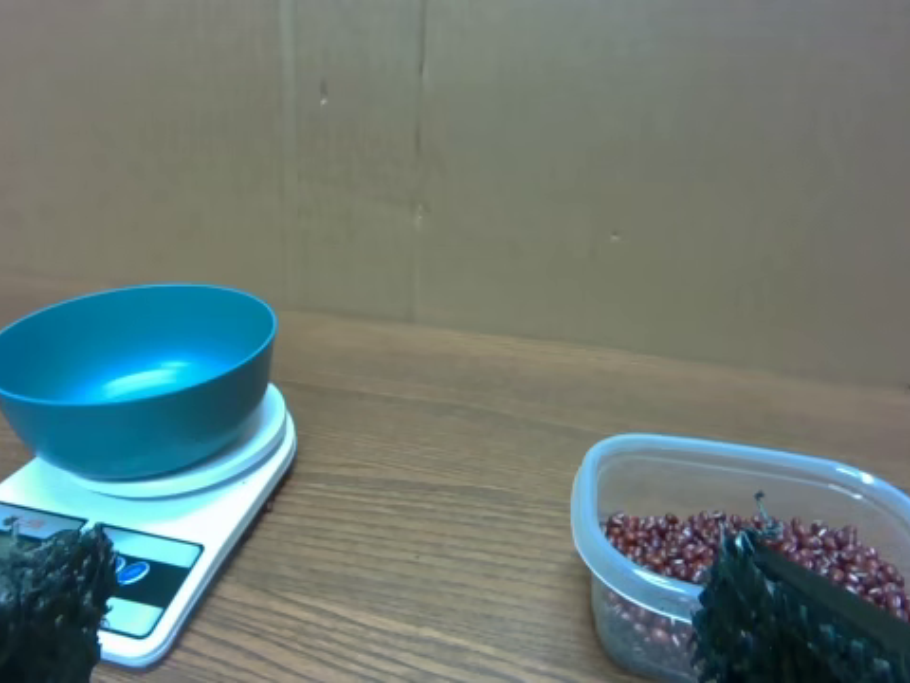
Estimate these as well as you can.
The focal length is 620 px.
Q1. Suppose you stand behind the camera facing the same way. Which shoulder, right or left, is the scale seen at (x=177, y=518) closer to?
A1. left

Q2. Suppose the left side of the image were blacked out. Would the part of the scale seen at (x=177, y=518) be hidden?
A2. yes

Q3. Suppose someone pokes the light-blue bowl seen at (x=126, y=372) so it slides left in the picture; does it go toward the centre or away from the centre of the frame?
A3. away from the centre

